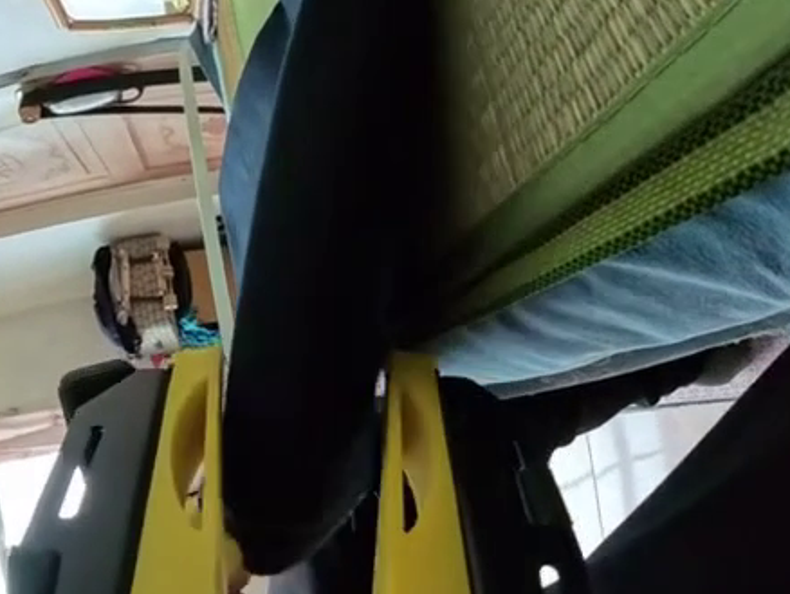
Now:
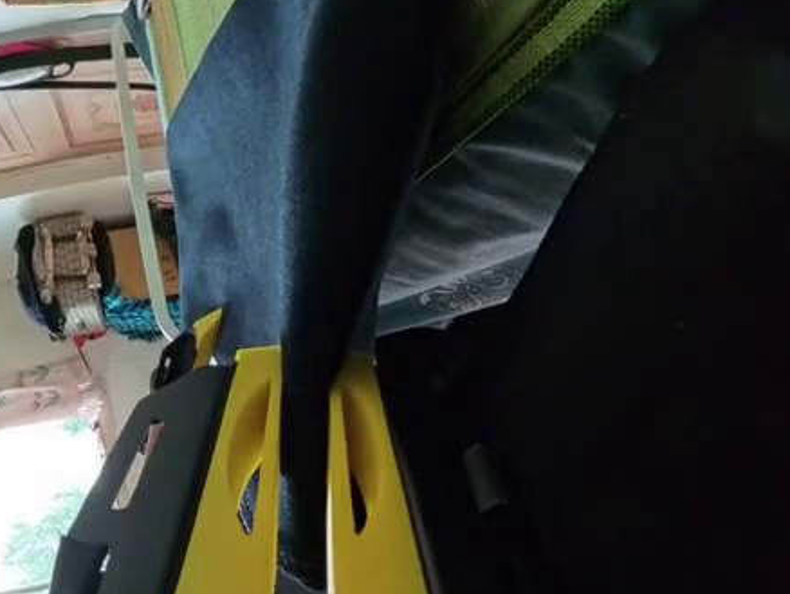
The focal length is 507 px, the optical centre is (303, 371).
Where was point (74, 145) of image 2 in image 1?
[149, 168]
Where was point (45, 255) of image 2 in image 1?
[122, 276]
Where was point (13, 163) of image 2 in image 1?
[88, 185]
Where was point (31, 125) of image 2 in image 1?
[105, 149]
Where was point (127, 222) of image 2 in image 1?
[198, 244]
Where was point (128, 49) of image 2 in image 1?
[196, 73]
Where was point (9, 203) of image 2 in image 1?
[86, 224]
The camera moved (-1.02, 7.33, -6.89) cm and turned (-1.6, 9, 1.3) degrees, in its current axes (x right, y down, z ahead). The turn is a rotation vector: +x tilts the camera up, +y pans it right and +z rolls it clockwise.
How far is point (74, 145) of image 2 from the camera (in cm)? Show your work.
Match in image 1: (149, 168)
Lens distortion: too large to triangulate
Depth ≈ 242.3 cm
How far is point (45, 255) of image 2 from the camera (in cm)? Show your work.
Match in image 1: (122, 276)
Lens distortion: too large to triangulate
Depth ≈ 282.4 cm
